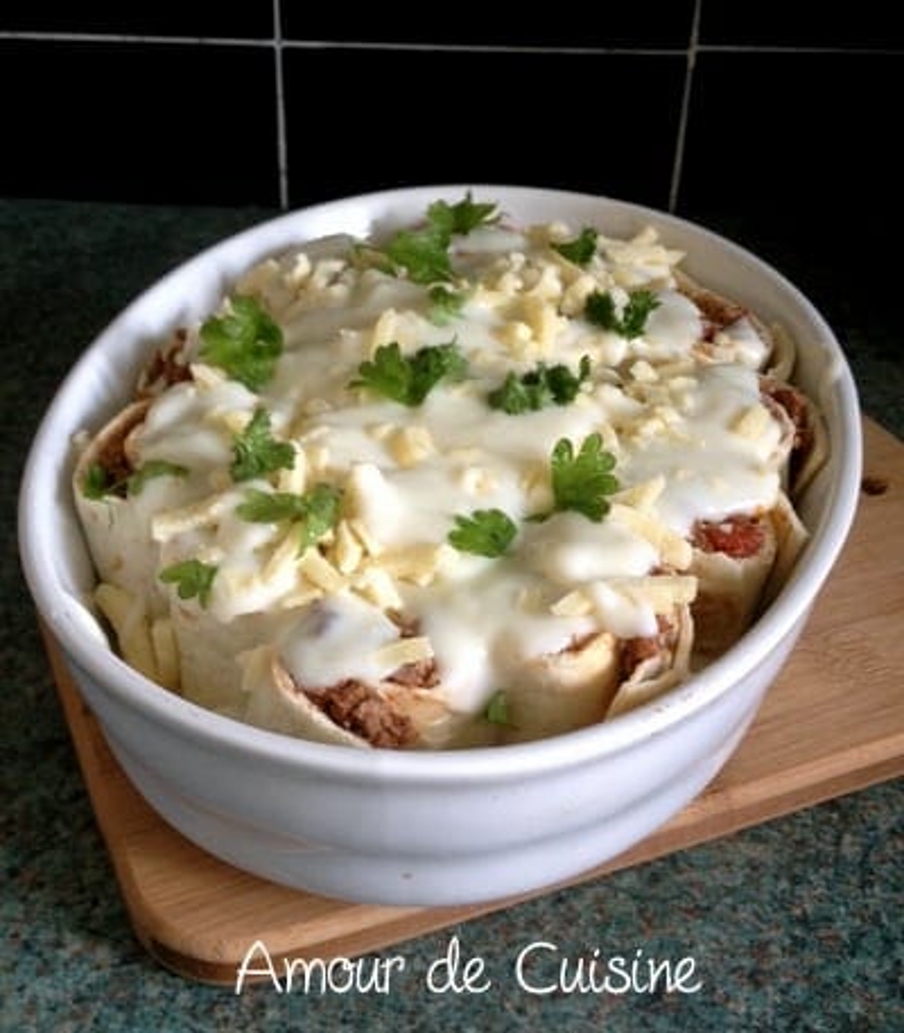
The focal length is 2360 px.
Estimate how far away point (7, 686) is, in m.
0.768
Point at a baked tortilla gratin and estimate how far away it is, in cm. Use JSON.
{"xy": [448, 487], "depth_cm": 69.4}
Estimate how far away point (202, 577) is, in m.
0.671
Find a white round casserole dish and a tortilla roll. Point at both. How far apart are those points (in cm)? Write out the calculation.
White round casserole dish: at (421, 790), depth ≈ 61.7 cm
Tortilla roll: at (349, 708), depth ≈ 64.7 cm
Gap in the image plane ≈ 2.8 cm
Depth gap = 64.7 - 61.7 = 3.0 cm
Total distance = √(gap in the image plane² + depth gap²) = √(2.8² + 3.0²) = 4.1 cm
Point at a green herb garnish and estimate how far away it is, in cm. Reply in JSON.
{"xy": [410, 371], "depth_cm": 73.0}
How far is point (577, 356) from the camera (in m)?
0.760
